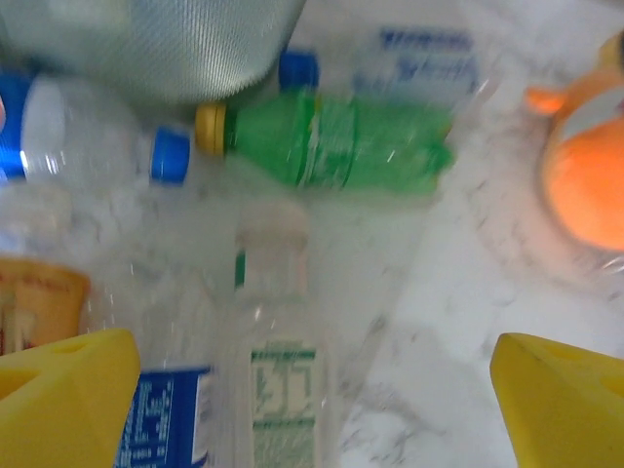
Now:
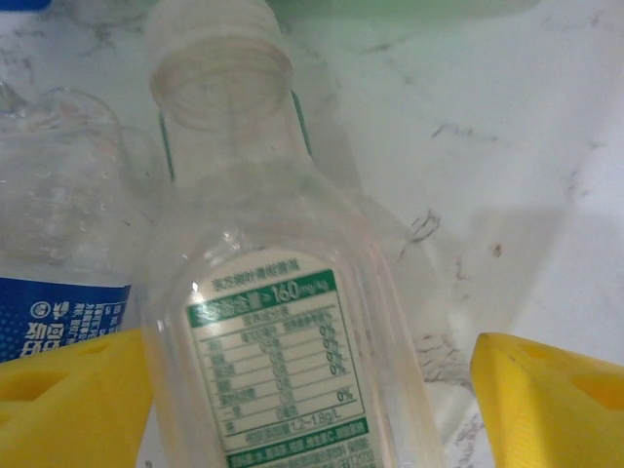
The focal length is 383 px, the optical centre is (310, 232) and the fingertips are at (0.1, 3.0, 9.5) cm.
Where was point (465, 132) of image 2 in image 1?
[398, 272]
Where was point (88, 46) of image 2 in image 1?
[193, 200]
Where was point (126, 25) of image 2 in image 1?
[216, 189]
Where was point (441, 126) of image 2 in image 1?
[386, 268]
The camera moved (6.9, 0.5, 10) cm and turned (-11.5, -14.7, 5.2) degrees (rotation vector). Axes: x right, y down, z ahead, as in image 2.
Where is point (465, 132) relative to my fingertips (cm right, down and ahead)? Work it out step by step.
Same point in image 1: (398, 272)
Lens distortion: small
Without the rotation = (398, 272) rotated by (11.5, 14.7, -5.2) degrees = (511, 181)
Parallax in y = 181 - 132 = 49 px
Pixels from centre = 181 - 232 = -51 px
Depth = (focal length * move down - pixels from centre * move ahead) / parallax = (383 * 0.5 - (-51) * 10) / 49 = (191.5 - (-510)) / 49 = 701.5 / 49 = 14.3 cm
Right of the camera = (x - centre x) * depth / focal length = (465 - 310) * 14.3 / 383 = 5.8 cm
Down from the camera = (y - centre y) * depth / focal length = (132 - 232) * 14.3 / 383 = -3.7 cm
Offset = (right, down, depth) - fingertips = (5.8, -3.7, 14.3) - (0.1, 3.0, 9.5) = (5.7, -6.7, 4.8) cm
Would closing now pinch that exact spot? no
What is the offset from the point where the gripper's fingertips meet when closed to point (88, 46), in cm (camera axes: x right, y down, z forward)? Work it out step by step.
Same point in image 1: (193, 200)
Lens distortion: small
Without the rotation = (193, 200) rotated by (11.5, 14.7, -5.2) degrees = (287, 130)
Parallax in x = 287 - 88 = 199 px
Pixels from centre = 287 - 310 = -23 px
Depth = (focal length * move right - pixels from centre * move ahead) / parallax = (383 * 6.9 - (-23) * 10) / 199 = (2642.7 - (-230)) / 199 = 2872.7 / 199 = 14.4 cm
Right of the camera ~ -8.5 cm
Down from the camera ~ -7.1 cm
Offset = (right, down, depth) - fingertips = (-8.5, -7.1, 14.4) - (0.1, 3.0, 9.5) = (-8.6, -10.1, 4.9) cm
Would closing now pinch that exact spot? no
